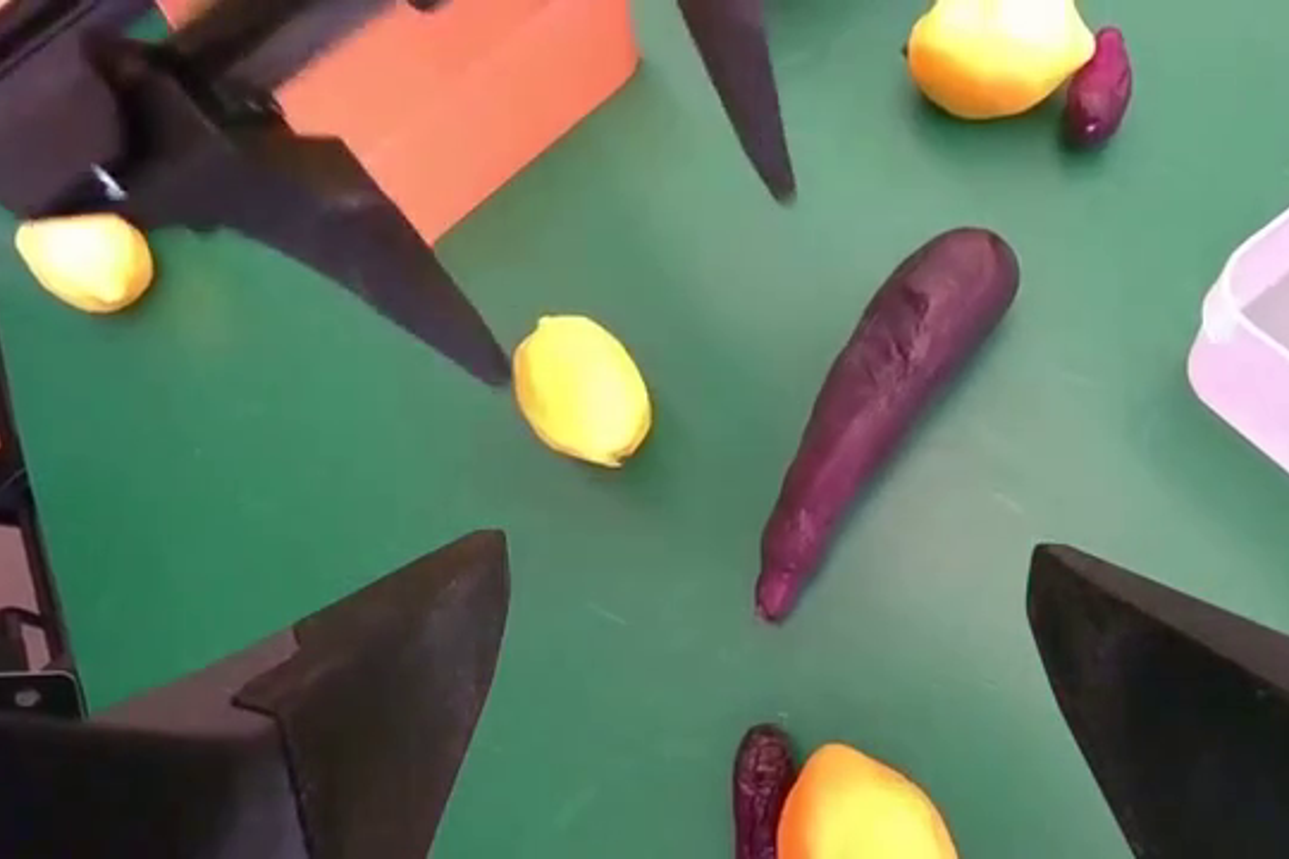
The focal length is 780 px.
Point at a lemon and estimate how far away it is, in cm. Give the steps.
Position in the image: (996, 48)
Endpoints: (908, 59), (1089, 59)
Apparent size = 1089 - 908 = 181 px
Actual size: about 7.0 cm
Depth = focal length * actual size / apparent size = 780 * 7.0 / 181 = 30.2 cm
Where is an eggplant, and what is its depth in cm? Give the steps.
Position in the image: (944, 299)
Endpoints: (761, 551), (991, 231)
Apparent size = sqrt((991 - 761)^2 + (551 - 231)^2) = 394 px
Actual size: about 14.5 cm
Depth = focal length * actual size / apparent size = 780 * 14.5 / 394 = 28.7 cm
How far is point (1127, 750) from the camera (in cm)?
8.6
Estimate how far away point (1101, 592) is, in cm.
9.0
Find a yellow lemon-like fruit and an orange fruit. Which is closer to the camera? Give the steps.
Yellow lemon-like fruit: at (583, 394), depth: about 29.8 cm
Orange fruit: at (858, 812), depth: about 22.7 cm
Depths: 22.7 < 29.8
Closer: orange fruit
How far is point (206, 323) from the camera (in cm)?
41.5
